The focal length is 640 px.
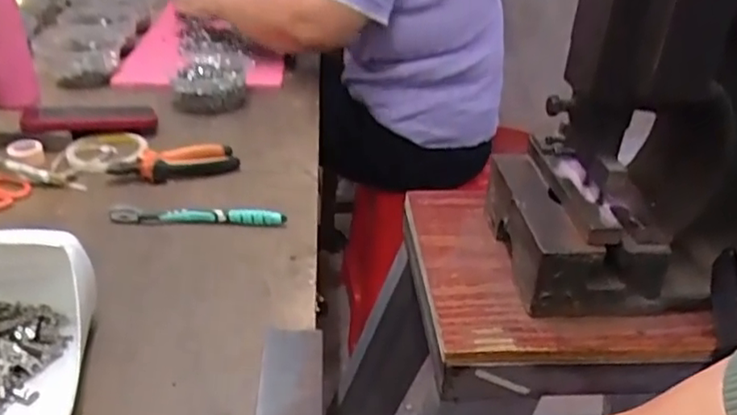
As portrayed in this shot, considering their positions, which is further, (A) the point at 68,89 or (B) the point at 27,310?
(A) the point at 68,89

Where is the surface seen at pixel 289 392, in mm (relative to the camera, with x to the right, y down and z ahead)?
(-60, 140, 480)

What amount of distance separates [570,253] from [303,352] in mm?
270

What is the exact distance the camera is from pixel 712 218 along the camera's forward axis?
2.070ft

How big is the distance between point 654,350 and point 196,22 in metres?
0.994

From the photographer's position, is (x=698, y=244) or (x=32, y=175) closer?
(x=698, y=244)

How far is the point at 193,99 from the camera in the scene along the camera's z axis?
0.945 meters

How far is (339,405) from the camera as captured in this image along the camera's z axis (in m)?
0.998

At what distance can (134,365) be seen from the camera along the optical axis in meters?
0.515

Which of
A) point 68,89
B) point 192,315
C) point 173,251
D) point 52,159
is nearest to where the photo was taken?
point 192,315

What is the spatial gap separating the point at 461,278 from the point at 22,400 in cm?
42.0

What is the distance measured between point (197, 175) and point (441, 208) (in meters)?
0.308

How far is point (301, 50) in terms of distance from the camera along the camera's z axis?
1.168 meters

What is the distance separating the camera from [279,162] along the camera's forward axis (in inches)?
32.43

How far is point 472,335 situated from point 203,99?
56.0cm

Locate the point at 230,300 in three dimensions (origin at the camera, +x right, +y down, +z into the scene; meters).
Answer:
(-0.129, 0.087, 0.593)

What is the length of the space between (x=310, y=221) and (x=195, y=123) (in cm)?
30.3

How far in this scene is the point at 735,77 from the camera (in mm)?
557

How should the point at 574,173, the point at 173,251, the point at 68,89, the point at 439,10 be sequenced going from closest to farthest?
the point at 173,251, the point at 574,173, the point at 68,89, the point at 439,10

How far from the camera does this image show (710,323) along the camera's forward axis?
24.95 inches

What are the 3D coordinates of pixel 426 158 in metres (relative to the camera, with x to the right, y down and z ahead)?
(0.116, -0.098, 1.275)

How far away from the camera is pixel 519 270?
659mm

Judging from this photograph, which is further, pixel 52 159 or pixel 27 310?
pixel 52 159
